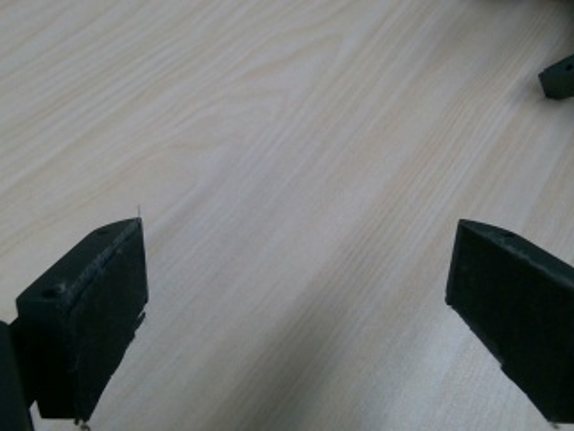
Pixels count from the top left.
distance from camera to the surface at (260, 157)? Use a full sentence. The range from the camera to the surface at (260, 157) is 0.182 m.
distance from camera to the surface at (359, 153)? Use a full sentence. The range from the camera to the surface at (359, 153) is 0.188 m.
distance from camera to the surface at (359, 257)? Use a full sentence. The range from the camera to the surface at (359, 257) is 0.162 m.
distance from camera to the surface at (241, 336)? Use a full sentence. The range from the camera to the surface at (241, 336) is 0.143 m.
